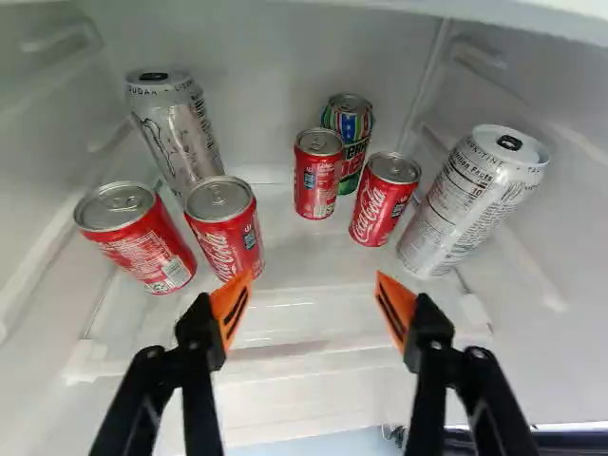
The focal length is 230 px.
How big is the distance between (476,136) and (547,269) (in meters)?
0.121

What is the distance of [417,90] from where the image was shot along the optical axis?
0.956 ft

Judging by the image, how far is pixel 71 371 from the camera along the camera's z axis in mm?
183

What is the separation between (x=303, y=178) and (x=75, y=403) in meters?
0.297

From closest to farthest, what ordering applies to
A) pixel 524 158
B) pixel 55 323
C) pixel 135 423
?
pixel 135 423 < pixel 524 158 < pixel 55 323

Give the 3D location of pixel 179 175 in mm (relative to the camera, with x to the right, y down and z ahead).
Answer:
(-140, -66, 237)

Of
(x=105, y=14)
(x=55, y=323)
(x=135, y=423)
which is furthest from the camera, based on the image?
(x=105, y=14)

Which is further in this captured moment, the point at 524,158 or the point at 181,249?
the point at 181,249

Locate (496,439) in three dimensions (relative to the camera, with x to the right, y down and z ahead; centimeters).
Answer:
(6.8, 7.4, 8.1)

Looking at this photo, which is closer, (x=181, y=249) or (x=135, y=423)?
(x=135, y=423)

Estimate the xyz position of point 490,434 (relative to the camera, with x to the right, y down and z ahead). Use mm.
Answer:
(69, 76, 85)

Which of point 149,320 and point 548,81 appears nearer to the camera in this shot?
point 548,81

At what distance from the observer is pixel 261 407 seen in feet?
1.523

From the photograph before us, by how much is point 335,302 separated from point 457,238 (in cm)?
13.1

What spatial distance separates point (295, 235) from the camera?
0.977 feet

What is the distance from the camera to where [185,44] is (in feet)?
0.767

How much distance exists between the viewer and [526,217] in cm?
19.0

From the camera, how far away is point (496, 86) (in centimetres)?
20.6

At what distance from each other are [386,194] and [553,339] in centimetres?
17.9

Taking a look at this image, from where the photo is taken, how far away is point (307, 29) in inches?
9.27

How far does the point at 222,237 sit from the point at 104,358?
155mm

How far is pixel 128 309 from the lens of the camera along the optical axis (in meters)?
0.225

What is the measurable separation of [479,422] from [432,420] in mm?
30
